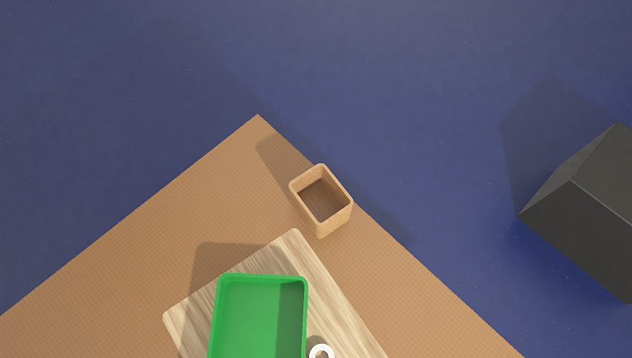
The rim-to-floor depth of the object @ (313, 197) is 10.4 cm.
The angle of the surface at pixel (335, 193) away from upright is 1°.
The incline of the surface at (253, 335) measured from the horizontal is 0°.
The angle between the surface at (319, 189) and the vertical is 90°.
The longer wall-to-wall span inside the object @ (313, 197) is 12.4 cm.
